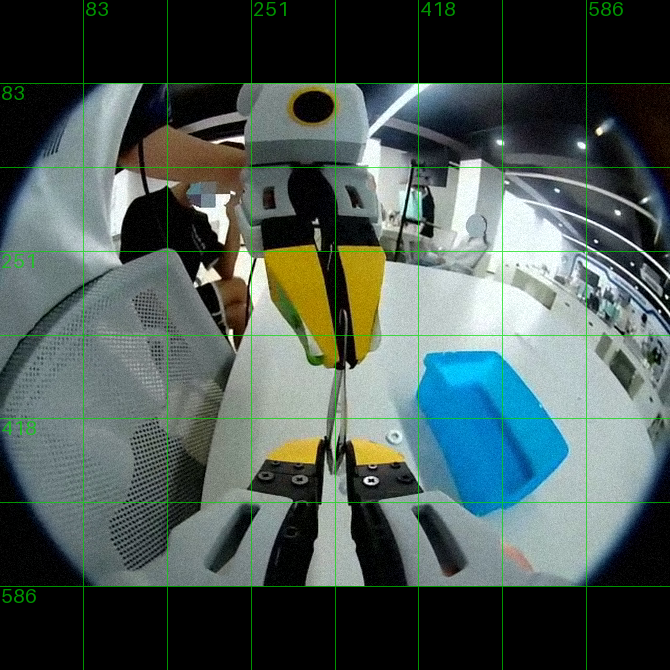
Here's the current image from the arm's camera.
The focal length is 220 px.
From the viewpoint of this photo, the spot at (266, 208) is 8.9 centimetres away.
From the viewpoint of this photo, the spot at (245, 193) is 9.0 centimetres away.
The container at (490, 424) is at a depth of 19.6 centimetres.
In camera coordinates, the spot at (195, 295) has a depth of 21.3 centimetres.
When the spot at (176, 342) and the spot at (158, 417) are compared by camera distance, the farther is the spot at (176, 342).
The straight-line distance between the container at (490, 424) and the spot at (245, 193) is 30.2 centimetres.
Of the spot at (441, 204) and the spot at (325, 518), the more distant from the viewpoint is the spot at (441, 204).
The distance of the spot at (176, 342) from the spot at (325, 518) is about 22.0 centimetres.
